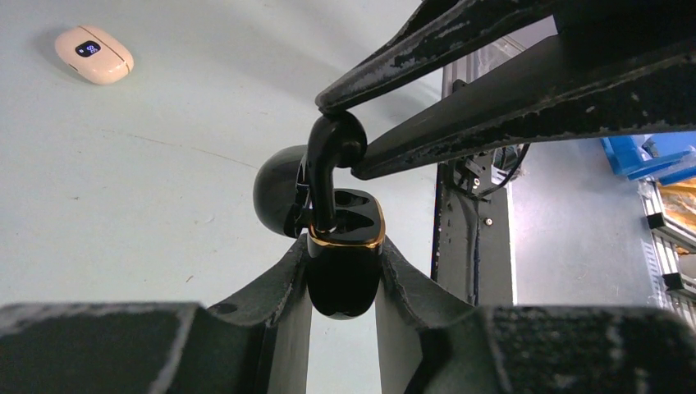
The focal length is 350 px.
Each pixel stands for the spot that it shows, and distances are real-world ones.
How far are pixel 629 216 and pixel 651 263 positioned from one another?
89 millimetres

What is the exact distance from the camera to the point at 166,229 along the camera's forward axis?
0.297 m

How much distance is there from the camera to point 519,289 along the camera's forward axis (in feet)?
1.494

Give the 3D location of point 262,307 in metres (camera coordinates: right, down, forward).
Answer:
(-0.019, 0.024, 0.077)

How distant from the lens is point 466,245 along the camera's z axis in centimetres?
44.3

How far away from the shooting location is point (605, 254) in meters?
0.574

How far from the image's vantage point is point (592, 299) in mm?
518

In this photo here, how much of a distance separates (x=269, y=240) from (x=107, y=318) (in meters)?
0.307

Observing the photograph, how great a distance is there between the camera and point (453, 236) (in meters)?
0.438

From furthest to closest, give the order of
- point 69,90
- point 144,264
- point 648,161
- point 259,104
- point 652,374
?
point 648,161, point 259,104, point 69,90, point 144,264, point 652,374

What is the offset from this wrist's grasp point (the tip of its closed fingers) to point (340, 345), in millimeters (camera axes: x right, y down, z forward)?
(-8, 119, 178)

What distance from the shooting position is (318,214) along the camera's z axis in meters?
0.097

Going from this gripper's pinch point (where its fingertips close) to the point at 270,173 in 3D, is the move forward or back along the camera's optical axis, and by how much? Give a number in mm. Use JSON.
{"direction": "back", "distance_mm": 50}

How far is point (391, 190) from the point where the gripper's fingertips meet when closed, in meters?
0.281

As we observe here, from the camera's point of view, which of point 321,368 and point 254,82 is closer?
point 321,368

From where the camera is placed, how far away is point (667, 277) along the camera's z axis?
0.630 metres

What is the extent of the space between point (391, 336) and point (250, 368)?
44mm

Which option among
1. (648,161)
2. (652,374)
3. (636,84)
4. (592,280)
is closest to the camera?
(652,374)

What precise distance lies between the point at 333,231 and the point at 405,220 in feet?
1.069

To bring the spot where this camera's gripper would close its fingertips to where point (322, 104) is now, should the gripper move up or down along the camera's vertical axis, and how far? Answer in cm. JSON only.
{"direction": "up", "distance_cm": 4.2}

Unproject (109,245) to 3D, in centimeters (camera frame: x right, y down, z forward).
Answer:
(-18.9, 3.7, 27.4)

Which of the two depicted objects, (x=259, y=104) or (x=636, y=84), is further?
(x=259, y=104)

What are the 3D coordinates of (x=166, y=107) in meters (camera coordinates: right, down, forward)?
(-0.176, -0.086, 0.336)

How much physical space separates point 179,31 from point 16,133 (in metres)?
0.179

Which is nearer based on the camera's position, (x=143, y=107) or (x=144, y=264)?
(x=144, y=264)

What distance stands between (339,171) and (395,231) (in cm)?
9.3

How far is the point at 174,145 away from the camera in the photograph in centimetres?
32.6
